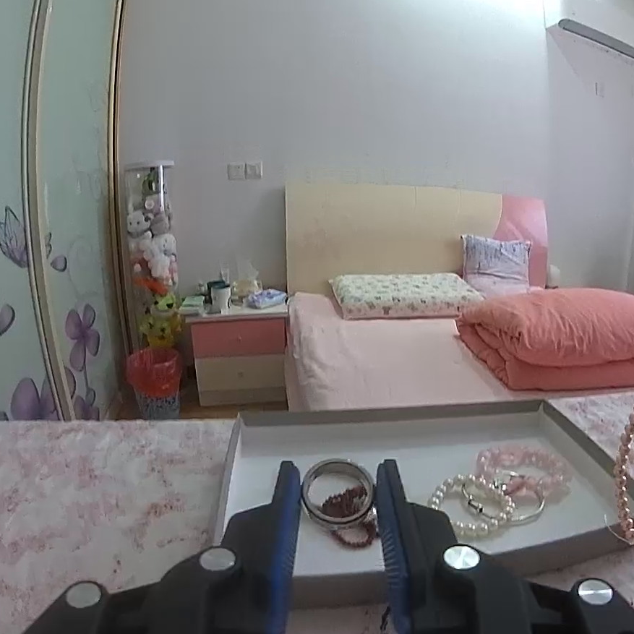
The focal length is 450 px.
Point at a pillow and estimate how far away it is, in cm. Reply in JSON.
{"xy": [362, 294], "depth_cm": 192.0}
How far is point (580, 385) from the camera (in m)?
1.236
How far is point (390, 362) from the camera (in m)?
1.459
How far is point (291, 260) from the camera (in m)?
2.160
